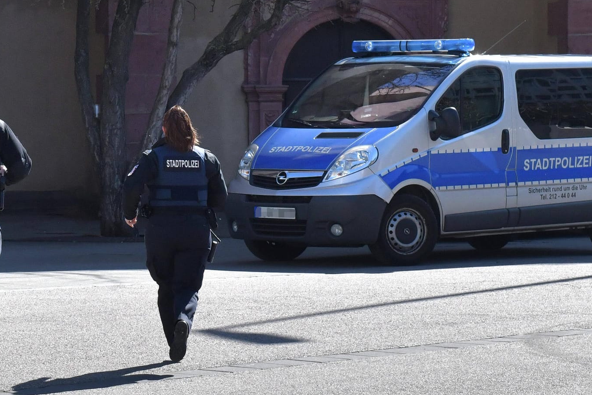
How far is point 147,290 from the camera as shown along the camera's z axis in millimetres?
19503

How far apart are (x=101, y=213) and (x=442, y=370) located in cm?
1798

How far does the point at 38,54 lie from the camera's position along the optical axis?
38454mm

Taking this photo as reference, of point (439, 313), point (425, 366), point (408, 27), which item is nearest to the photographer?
point (425, 366)

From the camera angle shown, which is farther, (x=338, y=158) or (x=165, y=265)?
(x=338, y=158)

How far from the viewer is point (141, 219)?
35.0 m

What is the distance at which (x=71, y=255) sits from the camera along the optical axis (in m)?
26.3

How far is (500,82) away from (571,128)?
132 centimetres

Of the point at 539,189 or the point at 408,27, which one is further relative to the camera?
the point at 408,27

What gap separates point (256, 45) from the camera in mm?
38269

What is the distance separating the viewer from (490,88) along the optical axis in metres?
24.6

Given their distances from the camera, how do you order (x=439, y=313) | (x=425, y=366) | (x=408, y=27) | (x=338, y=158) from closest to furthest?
(x=425, y=366)
(x=439, y=313)
(x=338, y=158)
(x=408, y=27)

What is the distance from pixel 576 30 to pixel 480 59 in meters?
13.7

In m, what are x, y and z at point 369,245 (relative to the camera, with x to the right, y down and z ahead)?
(0.71, 0.46, 23.19)

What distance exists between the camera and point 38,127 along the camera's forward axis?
38709 millimetres

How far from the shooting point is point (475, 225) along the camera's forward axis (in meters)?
24.4

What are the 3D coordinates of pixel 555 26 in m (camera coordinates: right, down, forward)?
(4.18, -2.75, 38.68)

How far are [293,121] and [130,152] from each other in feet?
39.2

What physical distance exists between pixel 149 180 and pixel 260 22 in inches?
631

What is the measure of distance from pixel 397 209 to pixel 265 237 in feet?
4.26

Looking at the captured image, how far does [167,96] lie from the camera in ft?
99.5

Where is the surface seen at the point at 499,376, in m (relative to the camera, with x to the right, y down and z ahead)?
(1.10, 0.97, 13.00)

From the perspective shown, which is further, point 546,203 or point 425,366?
point 546,203
